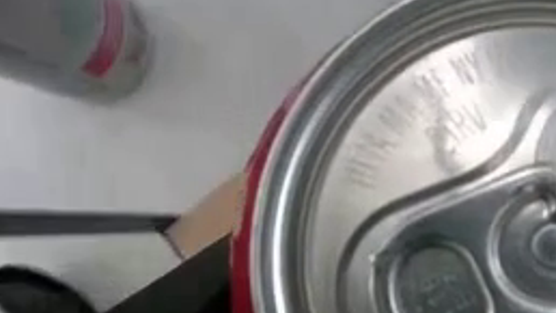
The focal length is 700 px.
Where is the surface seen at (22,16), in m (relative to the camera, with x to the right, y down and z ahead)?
(-0.088, -0.050, 0.274)

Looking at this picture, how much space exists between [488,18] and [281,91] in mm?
272

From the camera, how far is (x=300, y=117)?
0.07 meters

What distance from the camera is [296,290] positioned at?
7.0cm

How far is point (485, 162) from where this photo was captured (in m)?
0.07

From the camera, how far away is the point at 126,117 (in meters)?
0.36

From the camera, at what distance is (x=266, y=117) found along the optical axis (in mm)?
344

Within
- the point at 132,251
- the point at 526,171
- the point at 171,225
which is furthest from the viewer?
the point at 132,251

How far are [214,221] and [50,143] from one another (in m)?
0.12

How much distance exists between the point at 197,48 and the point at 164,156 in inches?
2.14

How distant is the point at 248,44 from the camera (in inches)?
13.81

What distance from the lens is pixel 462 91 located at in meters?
0.07

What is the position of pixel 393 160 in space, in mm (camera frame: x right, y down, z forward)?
(12, 0, 72)

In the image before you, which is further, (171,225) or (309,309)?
(171,225)

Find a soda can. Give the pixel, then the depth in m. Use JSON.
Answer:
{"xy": [548, 266], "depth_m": 0.065}

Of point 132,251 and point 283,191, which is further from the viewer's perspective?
point 132,251

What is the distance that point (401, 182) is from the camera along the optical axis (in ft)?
0.23

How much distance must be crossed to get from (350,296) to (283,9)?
292mm
